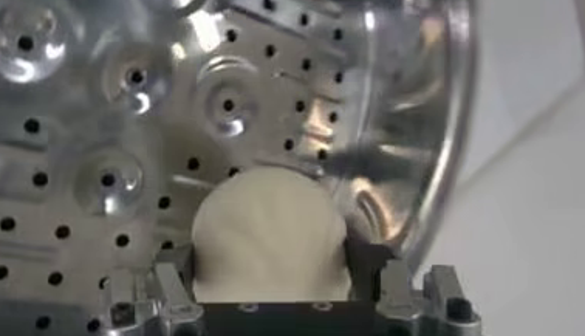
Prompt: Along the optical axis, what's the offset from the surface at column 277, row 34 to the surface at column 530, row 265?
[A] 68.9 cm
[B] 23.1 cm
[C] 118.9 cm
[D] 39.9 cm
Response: [B] 23.1 cm

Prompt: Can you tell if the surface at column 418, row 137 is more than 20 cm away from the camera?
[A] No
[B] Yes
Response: [B] Yes

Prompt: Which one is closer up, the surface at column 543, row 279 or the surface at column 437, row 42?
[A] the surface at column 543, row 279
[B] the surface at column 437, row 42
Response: [B] the surface at column 437, row 42

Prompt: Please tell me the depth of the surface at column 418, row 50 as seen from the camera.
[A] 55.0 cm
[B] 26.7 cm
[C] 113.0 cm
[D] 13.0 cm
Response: [B] 26.7 cm

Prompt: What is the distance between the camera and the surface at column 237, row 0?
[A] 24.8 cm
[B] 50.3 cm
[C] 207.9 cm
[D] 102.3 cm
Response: [A] 24.8 cm

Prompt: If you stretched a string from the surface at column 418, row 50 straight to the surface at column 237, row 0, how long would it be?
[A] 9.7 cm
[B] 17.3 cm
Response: [A] 9.7 cm

